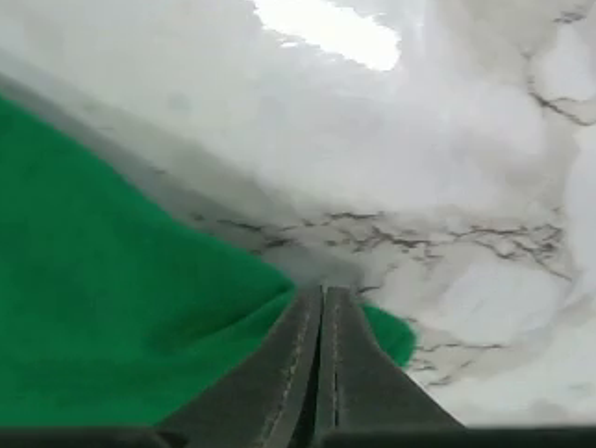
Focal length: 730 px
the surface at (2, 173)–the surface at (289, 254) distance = 6.9 centimetres.
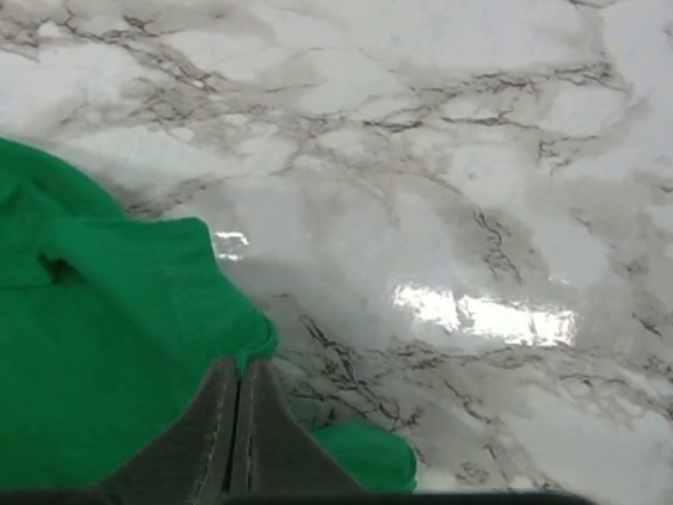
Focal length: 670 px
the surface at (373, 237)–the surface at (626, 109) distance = 14.1 centimetres.
